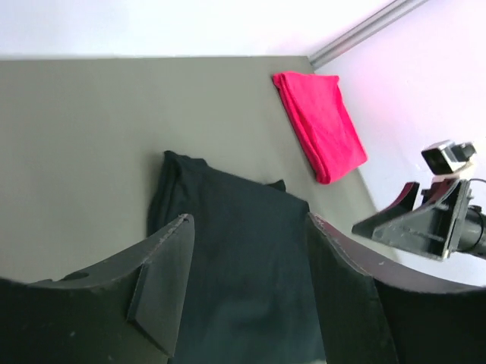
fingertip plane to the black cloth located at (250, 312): 1.2 centimeters
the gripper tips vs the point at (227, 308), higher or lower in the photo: higher
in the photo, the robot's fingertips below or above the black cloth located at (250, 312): above
